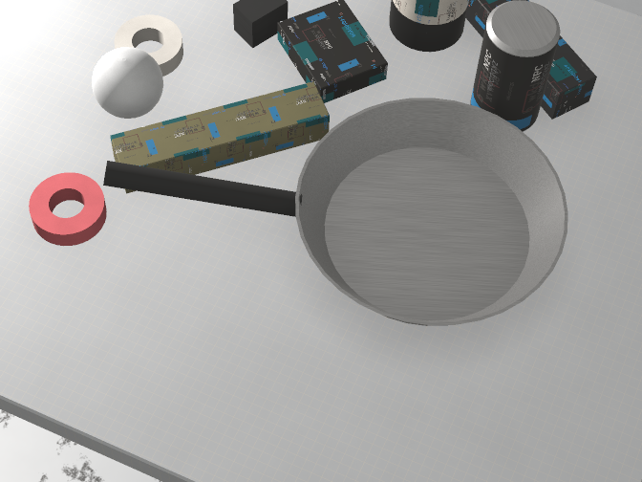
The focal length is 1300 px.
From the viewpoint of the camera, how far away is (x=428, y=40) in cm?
128.0

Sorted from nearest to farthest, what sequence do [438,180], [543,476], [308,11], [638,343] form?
[543,476] < [638,343] < [438,180] < [308,11]

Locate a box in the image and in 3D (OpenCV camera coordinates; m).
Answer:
(331,50), at (0.011, -0.184, 1.259)

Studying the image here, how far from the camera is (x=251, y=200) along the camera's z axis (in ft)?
3.73

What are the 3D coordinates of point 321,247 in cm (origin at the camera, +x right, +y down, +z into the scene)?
(0.0, 0.5, 115.0)

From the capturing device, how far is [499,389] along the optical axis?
1.10 meters

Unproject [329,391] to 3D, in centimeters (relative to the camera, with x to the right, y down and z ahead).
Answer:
(0.7, 12.6, 109.3)

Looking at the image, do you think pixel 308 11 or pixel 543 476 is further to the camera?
pixel 308 11

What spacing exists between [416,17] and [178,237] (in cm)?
31.8

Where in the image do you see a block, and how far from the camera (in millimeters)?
(258,19), 1262 millimeters

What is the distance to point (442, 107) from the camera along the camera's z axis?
3.958 feet

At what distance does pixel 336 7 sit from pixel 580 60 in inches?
9.61

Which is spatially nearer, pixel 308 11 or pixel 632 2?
pixel 308 11

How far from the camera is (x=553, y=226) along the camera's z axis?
45.22 inches

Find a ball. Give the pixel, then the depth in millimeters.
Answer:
(127, 82), 1187 millimeters

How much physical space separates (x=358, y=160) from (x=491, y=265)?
16.0 cm

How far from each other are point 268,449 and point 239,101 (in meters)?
0.33

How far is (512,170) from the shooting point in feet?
3.94

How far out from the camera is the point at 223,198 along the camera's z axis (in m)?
1.13

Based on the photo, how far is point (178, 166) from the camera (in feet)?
3.89
